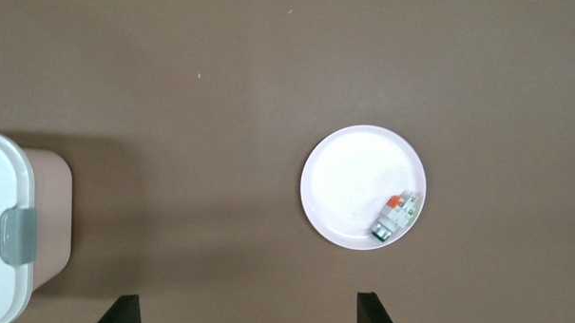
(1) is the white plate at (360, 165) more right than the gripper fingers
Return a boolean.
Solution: True
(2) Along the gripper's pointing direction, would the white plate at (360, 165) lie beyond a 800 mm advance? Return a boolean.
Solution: False
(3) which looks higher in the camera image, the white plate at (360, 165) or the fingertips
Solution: The white plate at (360, 165)
